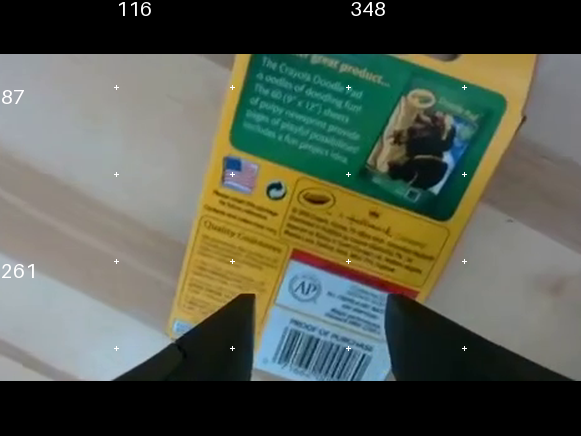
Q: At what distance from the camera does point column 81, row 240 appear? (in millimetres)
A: The estimated depth of point column 81, row 240 from the camera is 135 mm.
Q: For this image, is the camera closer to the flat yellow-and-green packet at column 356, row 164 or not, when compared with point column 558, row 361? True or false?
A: True.
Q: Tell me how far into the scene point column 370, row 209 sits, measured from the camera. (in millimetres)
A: Relative to the camera, point column 370, row 209 sits at a depth of 110 mm.
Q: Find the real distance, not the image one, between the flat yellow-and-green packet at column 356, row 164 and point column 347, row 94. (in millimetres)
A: In the real scene, the flat yellow-and-green packet at column 356, row 164 and point column 347, row 94 are separated by 18 mm, point to point.
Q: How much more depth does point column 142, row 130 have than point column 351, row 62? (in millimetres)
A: The offset in depth of point column 142, row 130 relative to point column 351, row 62 is 20 mm.
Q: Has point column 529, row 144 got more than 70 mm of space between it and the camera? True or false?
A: True.
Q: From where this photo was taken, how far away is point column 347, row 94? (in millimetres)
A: The estimated depth of point column 347, row 94 from the camera is 103 mm.
